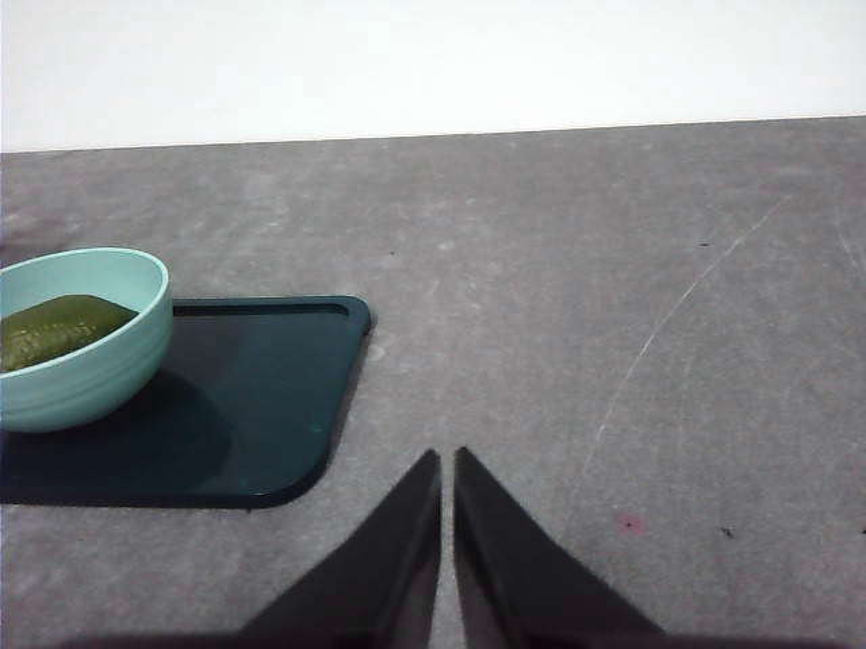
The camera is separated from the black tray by 12 inches.
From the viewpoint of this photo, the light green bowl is 11 inches away.
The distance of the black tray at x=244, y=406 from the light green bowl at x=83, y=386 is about 3 inches.
